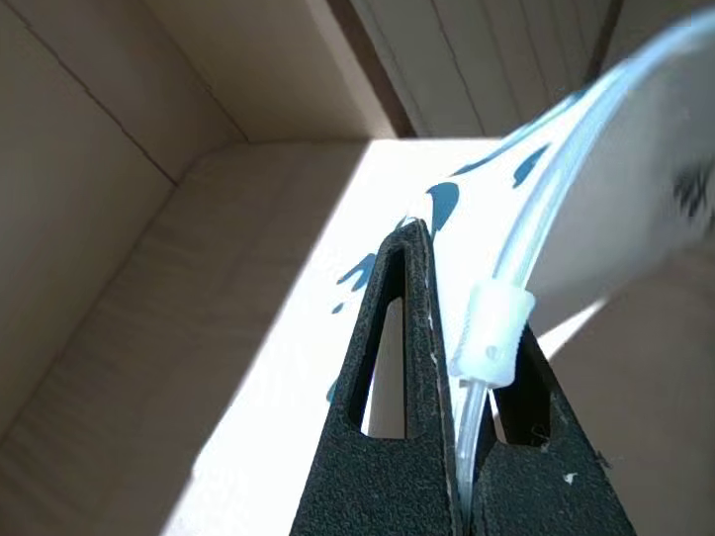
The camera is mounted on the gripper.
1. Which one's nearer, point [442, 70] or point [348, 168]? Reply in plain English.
The closer one is point [348, 168].
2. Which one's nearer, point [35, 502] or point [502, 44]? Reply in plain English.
The closer one is point [35, 502].
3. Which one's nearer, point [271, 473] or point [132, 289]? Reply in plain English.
The closer one is point [271, 473].
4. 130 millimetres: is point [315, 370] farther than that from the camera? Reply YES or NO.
YES
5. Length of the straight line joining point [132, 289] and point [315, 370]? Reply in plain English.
~162 millimetres
